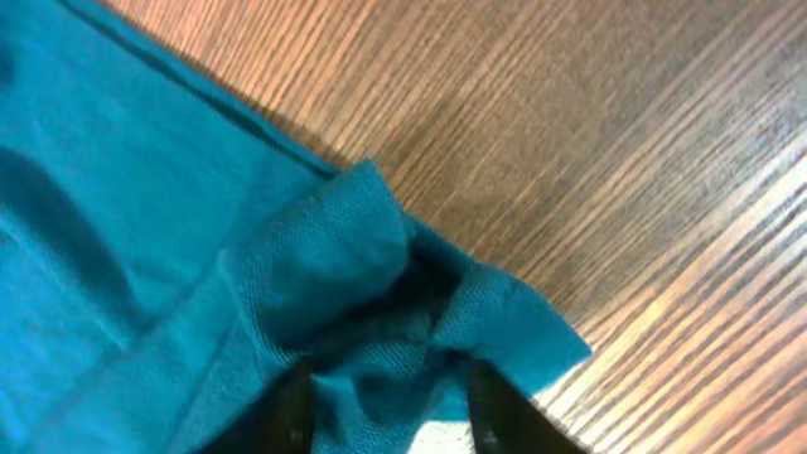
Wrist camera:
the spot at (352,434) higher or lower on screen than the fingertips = lower
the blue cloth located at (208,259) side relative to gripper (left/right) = left
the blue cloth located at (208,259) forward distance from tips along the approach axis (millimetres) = 64
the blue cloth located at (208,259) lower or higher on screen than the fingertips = higher
